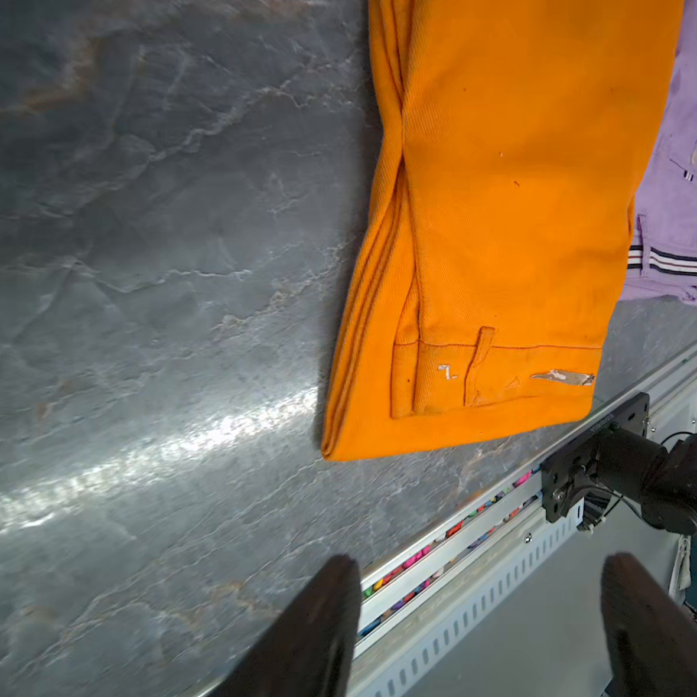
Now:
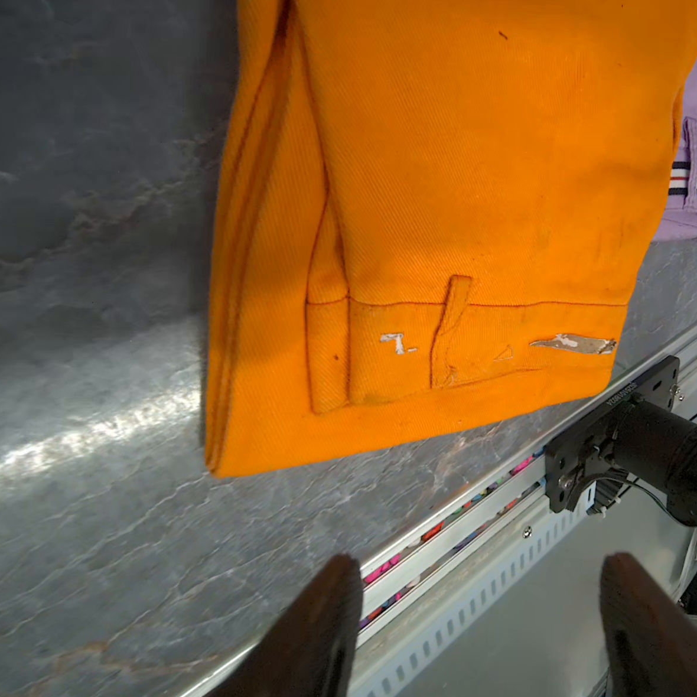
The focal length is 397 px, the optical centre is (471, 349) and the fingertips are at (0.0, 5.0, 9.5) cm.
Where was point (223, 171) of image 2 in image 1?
[358, 266]
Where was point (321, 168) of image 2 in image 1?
[413, 263]
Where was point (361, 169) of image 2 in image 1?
[434, 264]
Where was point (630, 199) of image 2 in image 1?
[599, 273]
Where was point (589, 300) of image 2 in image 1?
[573, 344]
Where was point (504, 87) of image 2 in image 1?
[516, 212]
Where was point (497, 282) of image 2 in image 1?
[510, 331]
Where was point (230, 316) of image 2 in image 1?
[354, 352]
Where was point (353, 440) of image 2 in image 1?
[411, 442]
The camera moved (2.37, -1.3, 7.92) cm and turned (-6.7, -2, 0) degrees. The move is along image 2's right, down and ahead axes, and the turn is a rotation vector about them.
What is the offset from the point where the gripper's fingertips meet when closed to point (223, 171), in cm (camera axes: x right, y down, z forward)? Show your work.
Match in image 1: (358, 266)
Lens distortion: small
With the camera's turn undone = (358, 266) rotated by (6.7, 2, 0) degrees = (369, 217)
Disparity in x = 369 - 223 = 146 px
Pixels from centre = 369 - 471 = -102 px
Depth = (focal length * move right - pixels from centre * move ahead) / disparity = (397 * 2.37 - (-102) * 7.92) / 146 = (940.89 - (-807.84)) / 146 = 1748.73 / 146 = 12.0 cm
Right of the camera ≈ -7.5 cm
Down from the camera ≈ -5.0 cm
Offset = (right, down, depth) - fingertips = (-7.5, -5.0, 12.0) - (0.0, 5.0, 9.5) = (-7.5, -10.0, 2.5) cm
Between the fingers? no
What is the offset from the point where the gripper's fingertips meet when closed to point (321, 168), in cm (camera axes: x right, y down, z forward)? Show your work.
Match in image 1: (413, 263)
Lens distortion: small
With the camera's turn undone = (413, 263) rotated by (6.7, 2, 0) degrees = (425, 213)
Disparity in x = 425 - 321 = 104 px
Pixels from centre = 425 - 471 = -46 px
Depth = (focal length * move right - pixels from centre * move ahead) / disparity = (397 * 2.37 - (-46) * 7.92) / 104 = (940.89 - (-364.32)) / 104 = 1305.21 / 104 = 12.6 cm
Right of the camera ≈ -4.7 cm
Down from the camera ≈ -5.3 cm
Offset = (right, down, depth) - fingertips = (-4.7, -5.3, 12.6) - (0.0, 5.0, 9.5) = (-4.7, -10.3, 3.1) cm
Between the fingers? no
